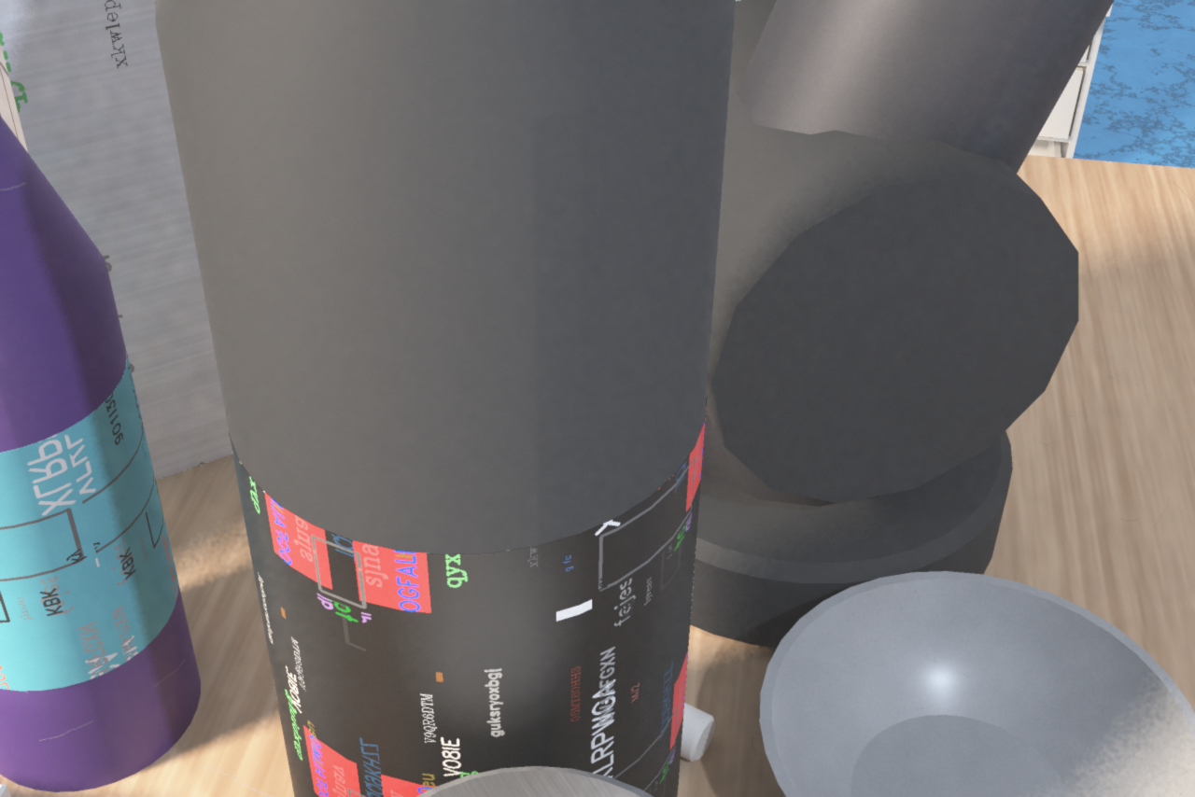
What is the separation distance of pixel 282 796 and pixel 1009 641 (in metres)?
0.201

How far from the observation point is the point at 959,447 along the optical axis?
407 mm

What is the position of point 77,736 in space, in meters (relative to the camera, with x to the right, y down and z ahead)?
(-0.132, 0.086, 0.378)

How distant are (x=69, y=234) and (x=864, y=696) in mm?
237

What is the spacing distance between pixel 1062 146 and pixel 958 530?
1716mm

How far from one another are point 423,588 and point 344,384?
4.2 cm

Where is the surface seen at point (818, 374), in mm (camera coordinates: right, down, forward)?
(56, -6, 376)

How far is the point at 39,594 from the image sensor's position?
1.139 feet

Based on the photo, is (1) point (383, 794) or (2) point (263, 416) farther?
(1) point (383, 794)

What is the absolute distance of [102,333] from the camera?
33.0cm

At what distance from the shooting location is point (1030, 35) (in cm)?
35.2

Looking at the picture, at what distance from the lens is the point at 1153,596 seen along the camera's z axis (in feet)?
1.484

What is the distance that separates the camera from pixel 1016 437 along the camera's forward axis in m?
0.512

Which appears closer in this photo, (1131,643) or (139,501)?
(139,501)

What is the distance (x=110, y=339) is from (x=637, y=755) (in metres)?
0.150

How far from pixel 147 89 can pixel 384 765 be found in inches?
8.75

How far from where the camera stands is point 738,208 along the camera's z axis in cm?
37.0

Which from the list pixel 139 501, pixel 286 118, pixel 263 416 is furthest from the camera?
pixel 139 501

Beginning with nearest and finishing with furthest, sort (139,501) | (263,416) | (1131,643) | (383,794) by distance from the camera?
(263,416) < (383,794) < (139,501) < (1131,643)

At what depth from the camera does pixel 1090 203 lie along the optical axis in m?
0.638

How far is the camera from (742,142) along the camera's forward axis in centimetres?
38.1

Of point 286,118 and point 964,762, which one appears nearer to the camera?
point 286,118

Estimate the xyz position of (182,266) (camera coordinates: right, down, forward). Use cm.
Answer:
(-12.6, -4.0, 44.9)
